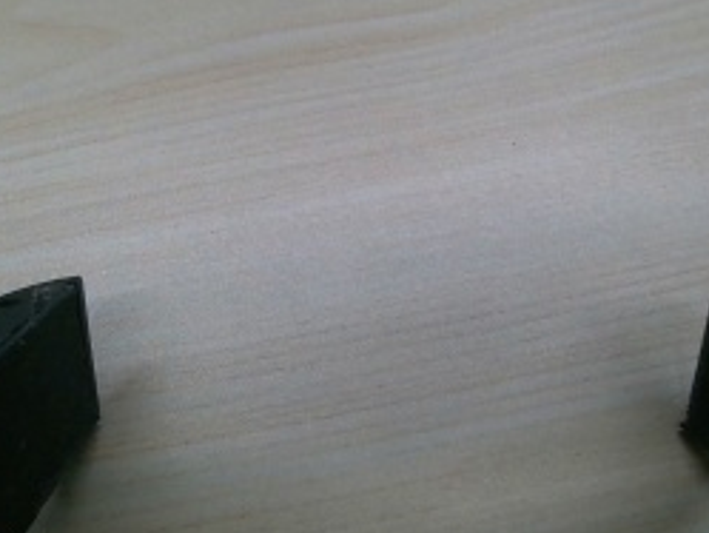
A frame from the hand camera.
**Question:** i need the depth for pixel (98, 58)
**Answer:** 0.13 metres

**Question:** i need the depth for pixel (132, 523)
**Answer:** 0.09 metres

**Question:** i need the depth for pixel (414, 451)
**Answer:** 0.10 metres

